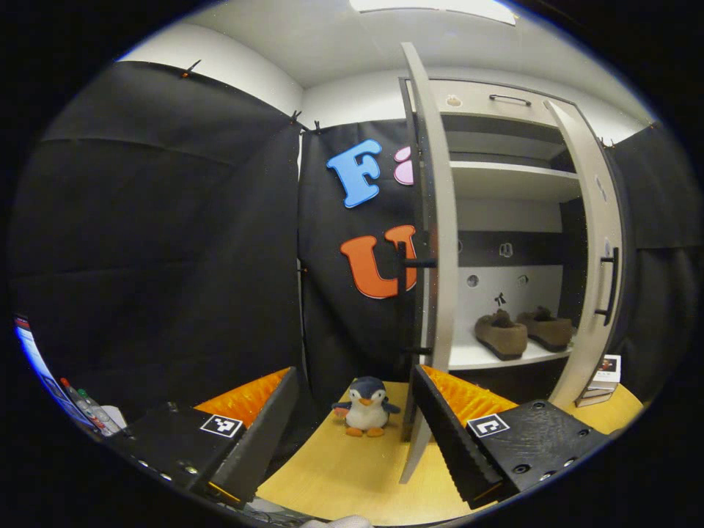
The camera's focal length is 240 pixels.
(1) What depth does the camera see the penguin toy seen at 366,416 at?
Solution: ~43.0 centimetres
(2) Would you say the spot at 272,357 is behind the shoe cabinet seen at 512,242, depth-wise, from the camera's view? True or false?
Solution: True
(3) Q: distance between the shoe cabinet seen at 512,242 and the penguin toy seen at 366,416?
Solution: ~63.2 centimetres
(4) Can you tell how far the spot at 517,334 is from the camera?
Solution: ~32.4 centimetres
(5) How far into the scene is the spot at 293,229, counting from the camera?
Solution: ~81.8 centimetres
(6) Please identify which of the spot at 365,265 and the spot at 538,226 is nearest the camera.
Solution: The spot at 538,226
